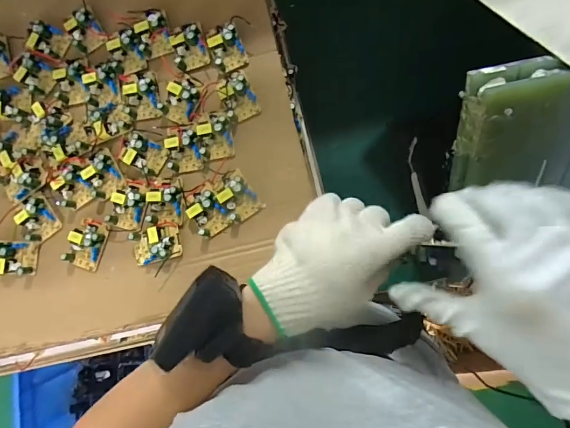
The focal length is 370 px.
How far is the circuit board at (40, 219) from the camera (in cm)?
39.6
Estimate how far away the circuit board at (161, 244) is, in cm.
38.2
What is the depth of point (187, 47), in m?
0.39
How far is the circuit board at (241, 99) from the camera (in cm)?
38.7
